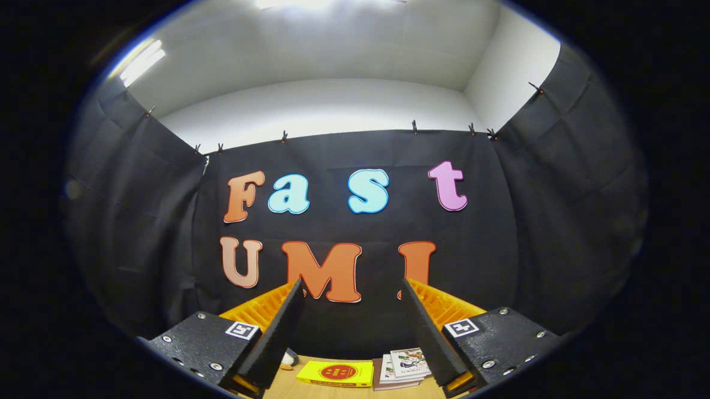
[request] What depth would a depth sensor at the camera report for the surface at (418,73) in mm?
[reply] 1900
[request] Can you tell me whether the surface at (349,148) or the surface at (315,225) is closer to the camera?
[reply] surface at (315,225)
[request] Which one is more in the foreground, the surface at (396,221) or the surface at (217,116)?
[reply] surface at (396,221)
